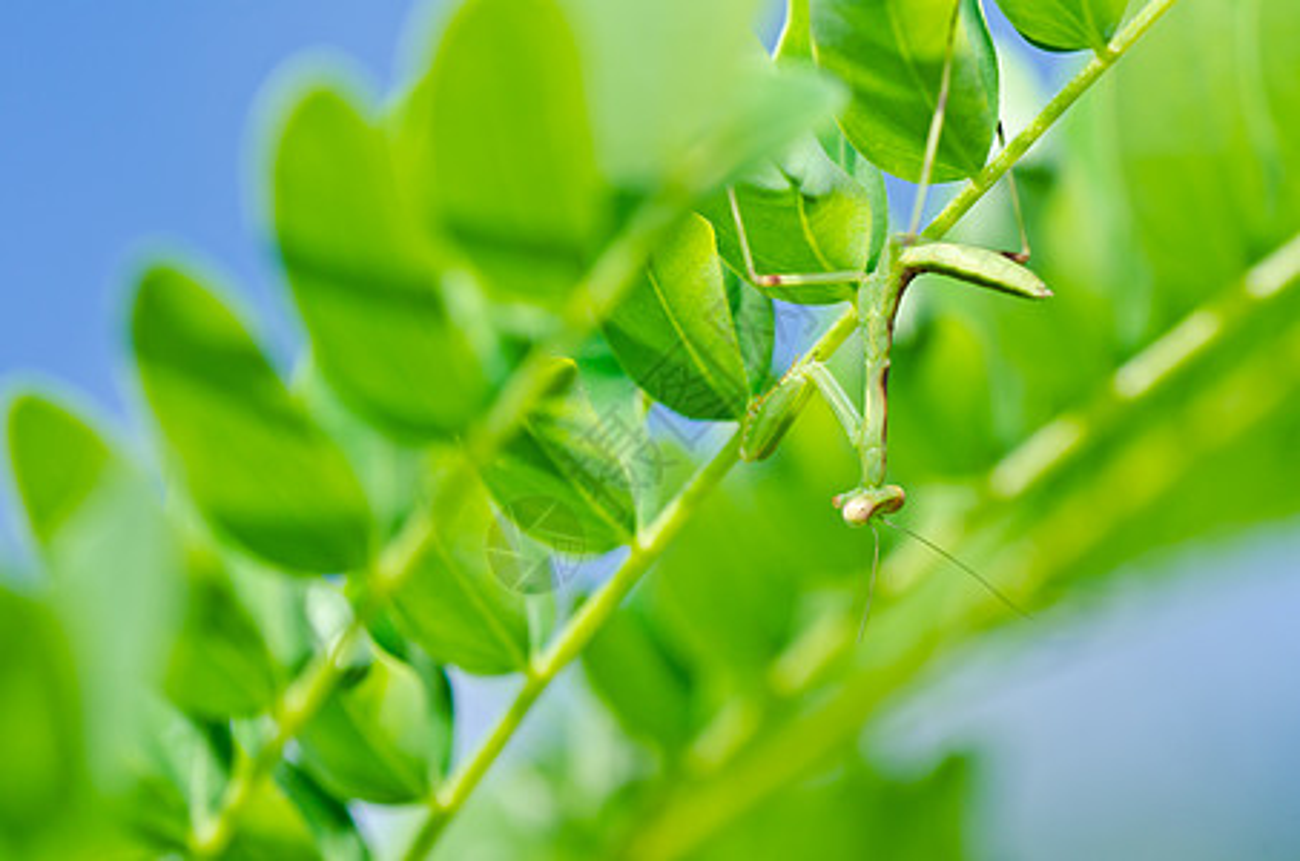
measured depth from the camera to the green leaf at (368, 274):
0.158 metres
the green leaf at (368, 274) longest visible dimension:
0.027 metres
